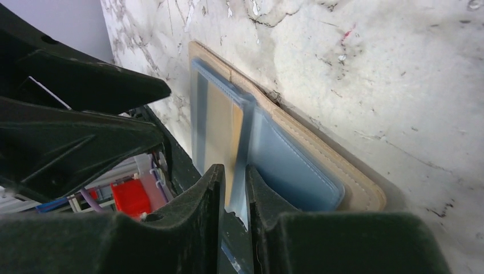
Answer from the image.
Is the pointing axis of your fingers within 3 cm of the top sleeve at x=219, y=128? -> Yes
